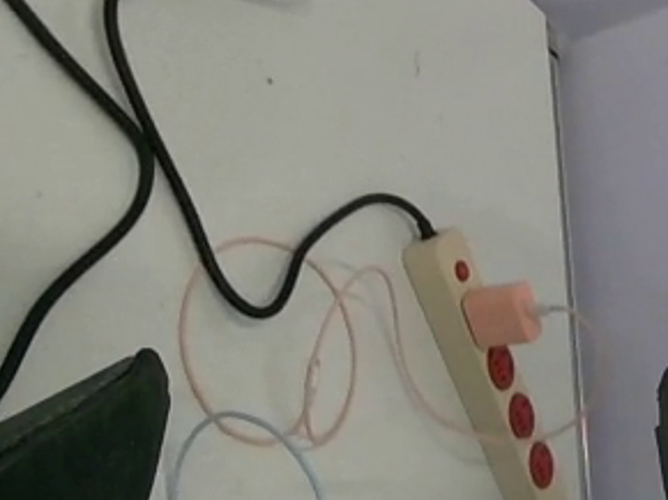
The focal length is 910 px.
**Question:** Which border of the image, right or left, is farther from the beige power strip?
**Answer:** left

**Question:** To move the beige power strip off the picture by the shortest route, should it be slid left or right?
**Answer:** right

